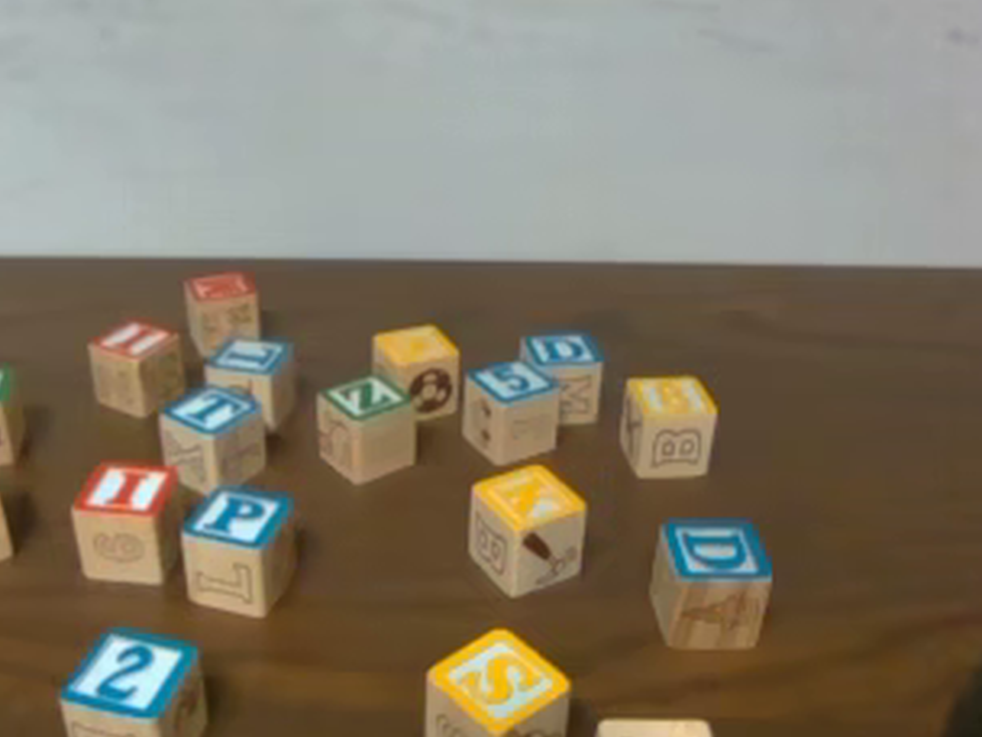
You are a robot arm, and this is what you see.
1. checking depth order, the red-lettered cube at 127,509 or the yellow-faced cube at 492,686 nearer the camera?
the yellow-faced cube
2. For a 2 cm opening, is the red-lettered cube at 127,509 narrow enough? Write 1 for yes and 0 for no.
0
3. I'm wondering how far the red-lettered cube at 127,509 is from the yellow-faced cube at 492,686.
143 mm
